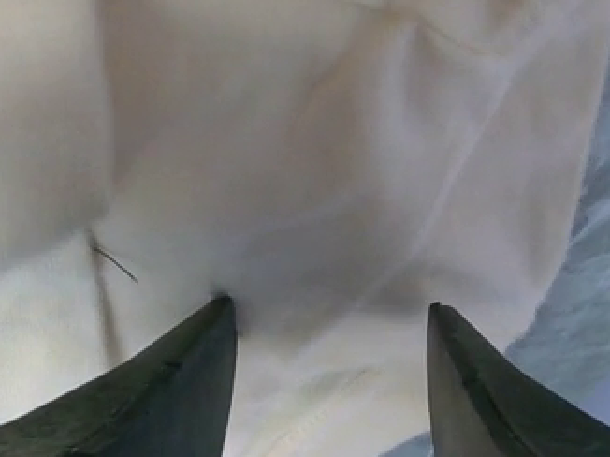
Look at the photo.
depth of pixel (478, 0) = 0.120 metres
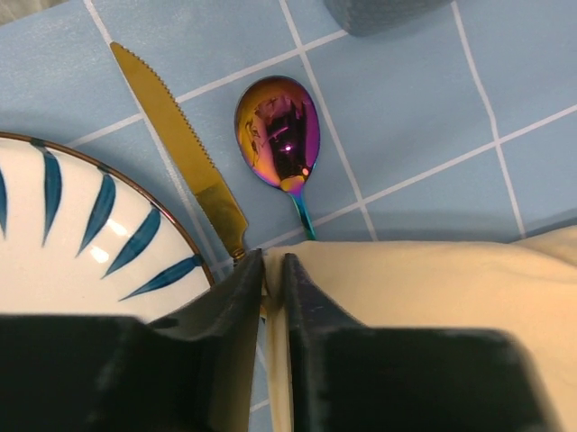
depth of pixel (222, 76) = 0.168 metres
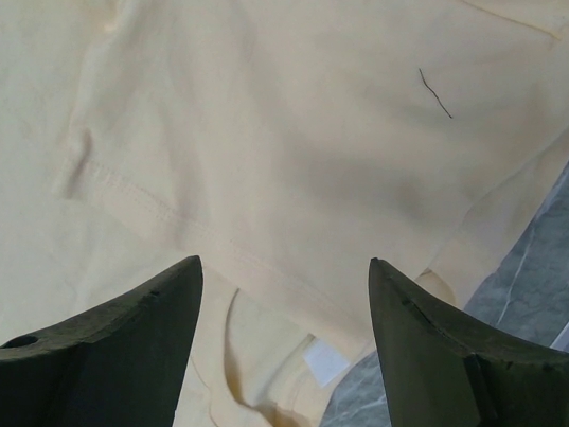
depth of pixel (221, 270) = 0.233 metres
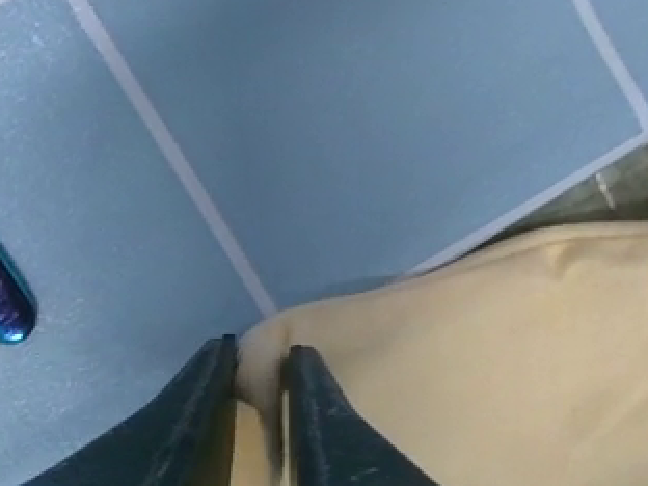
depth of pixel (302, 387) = 0.118 metres
